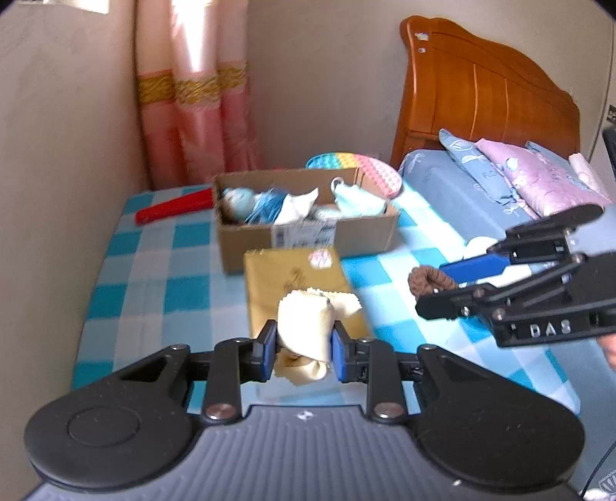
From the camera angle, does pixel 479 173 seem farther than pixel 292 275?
Yes

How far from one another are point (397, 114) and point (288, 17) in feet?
2.149

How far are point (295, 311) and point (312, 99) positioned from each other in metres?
1.137

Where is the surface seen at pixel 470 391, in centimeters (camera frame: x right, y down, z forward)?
(4.3, 3.5, 6.0)

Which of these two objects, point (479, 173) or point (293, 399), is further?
point (479, 173)

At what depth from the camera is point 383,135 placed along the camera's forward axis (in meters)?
1.221

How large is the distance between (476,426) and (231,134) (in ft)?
2.222

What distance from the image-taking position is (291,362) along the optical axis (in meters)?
0.135

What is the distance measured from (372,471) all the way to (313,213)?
0.351 m

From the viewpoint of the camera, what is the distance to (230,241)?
11.90 inches

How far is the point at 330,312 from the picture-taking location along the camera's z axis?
5.28 inches

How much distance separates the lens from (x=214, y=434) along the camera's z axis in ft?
0.172

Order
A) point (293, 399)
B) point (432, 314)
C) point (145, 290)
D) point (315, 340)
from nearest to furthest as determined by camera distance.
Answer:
1. point (315, 340)
2. point (432, 314)
3. point (293, 399)
4. point (145, 290)

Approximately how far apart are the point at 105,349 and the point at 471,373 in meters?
0.319

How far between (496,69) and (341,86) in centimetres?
82.7

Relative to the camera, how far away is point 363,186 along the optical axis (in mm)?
428

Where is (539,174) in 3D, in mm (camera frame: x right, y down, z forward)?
(853, -307, 747)

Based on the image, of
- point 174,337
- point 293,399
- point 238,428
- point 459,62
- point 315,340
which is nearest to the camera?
point 238,428

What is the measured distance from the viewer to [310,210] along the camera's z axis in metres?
0.373

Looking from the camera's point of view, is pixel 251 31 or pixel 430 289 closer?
pixel 430 289

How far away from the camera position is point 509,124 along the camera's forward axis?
1090 mm

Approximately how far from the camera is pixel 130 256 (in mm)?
348

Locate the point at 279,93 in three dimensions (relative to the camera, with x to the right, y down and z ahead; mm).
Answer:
(-101, -653, 998)
